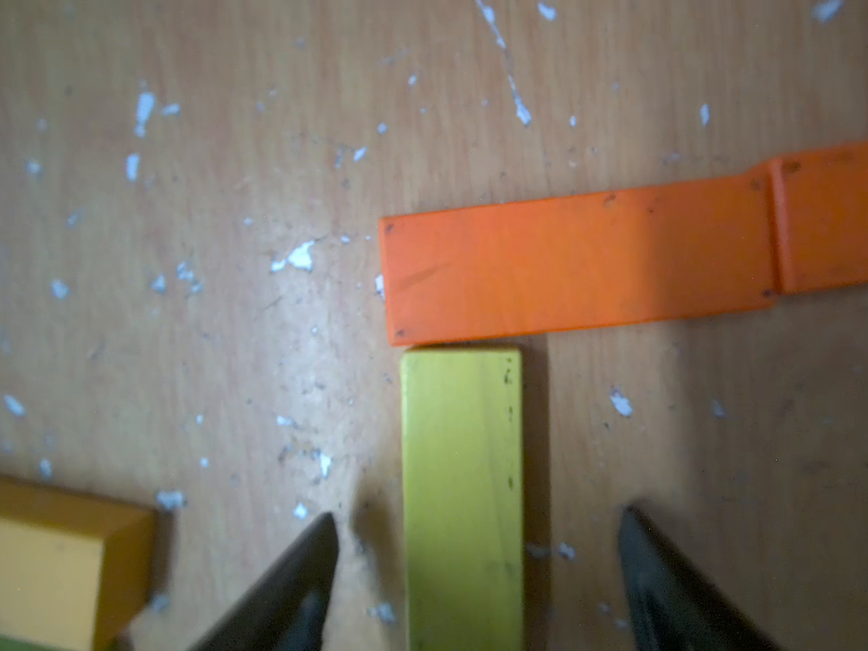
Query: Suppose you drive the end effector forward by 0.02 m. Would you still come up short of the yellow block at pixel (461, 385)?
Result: No.
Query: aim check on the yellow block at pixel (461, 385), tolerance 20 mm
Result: No.
